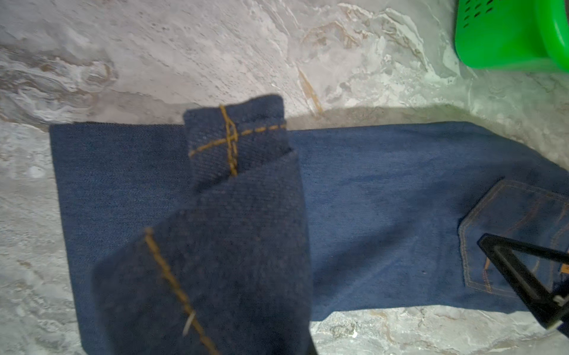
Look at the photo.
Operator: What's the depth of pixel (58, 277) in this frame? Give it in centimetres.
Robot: It's 19.1 cm away.
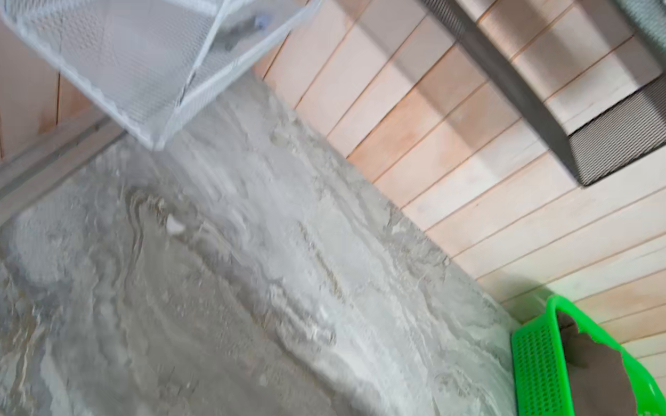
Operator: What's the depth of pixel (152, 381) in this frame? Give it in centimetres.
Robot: It's 29.2 cm away.
